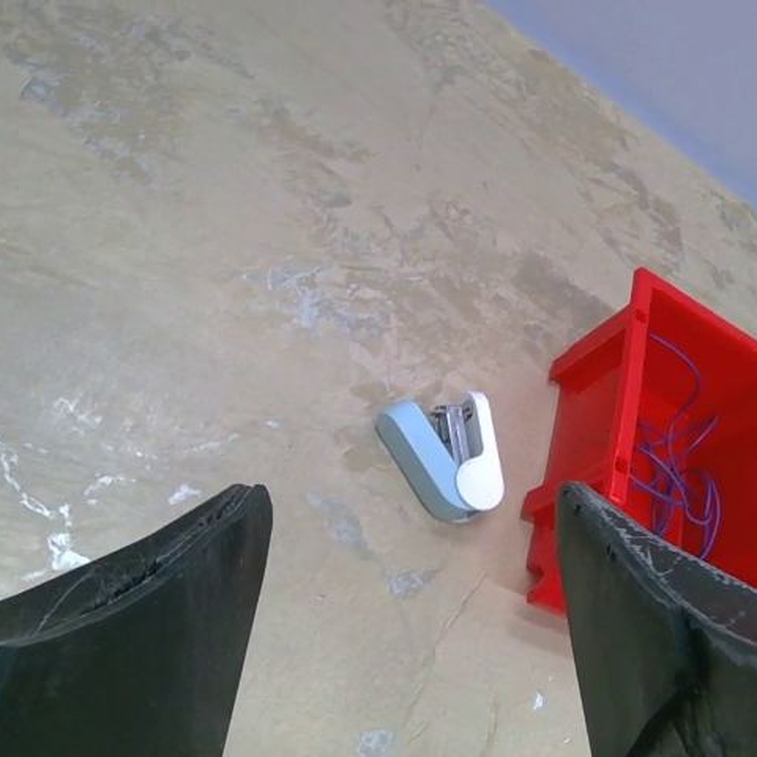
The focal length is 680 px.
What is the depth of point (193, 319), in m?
0.322
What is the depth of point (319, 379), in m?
0.341
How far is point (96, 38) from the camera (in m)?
0.362
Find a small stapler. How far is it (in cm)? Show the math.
Location: (442, 442)
Opposite edges: (399, 468), (497, 448)
Span in pixels = sqrt((497 - 399)^2 + (468 - 448)^2) = 100 px
True span: about 4.9 cm
Distance = focal length * true span / span in pixels = 680 * 4.9 / 100 = 33.3 cm
